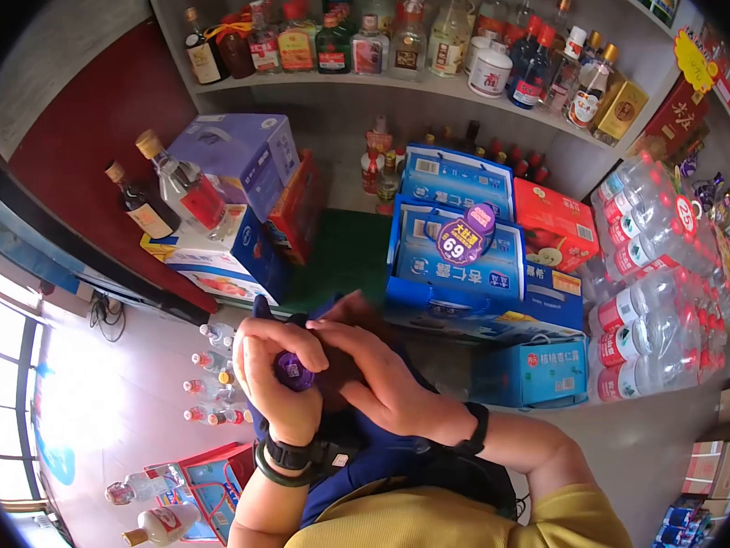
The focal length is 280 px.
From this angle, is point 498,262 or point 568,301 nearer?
point 498,262

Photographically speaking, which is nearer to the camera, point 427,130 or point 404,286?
point 404,286

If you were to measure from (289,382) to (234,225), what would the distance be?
351 mm

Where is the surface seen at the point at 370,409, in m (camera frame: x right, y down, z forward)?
(0.005, 0.124, 0.236)

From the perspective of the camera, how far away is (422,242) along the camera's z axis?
0.459m

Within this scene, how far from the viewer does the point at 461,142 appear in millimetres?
745

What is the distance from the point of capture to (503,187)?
51.2 centimetres

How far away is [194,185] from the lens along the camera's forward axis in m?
0.344

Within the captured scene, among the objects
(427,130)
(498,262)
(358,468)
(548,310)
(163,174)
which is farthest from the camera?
(427,130)

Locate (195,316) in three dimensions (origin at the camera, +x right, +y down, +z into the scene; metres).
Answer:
(-0.553, 0.135, 0.786)

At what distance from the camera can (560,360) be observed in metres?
0.523

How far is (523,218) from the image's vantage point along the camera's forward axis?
0.447 metres

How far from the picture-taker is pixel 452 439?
25.6 cm

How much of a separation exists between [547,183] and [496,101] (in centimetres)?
38.5

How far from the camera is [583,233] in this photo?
0.435 meters

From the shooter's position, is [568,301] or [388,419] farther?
[568,301]

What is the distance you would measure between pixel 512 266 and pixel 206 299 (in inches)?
32.11

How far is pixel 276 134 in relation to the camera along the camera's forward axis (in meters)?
0.472

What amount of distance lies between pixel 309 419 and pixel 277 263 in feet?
1.643

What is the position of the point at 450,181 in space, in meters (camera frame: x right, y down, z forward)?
(0.167, -0.182, 0.512)

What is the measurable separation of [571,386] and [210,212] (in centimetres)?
83.2

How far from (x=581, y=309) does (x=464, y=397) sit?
1.391 ft

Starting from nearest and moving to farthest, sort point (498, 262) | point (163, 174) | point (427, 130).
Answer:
point (163, 174)
point (498, 262)
point (427, 130)
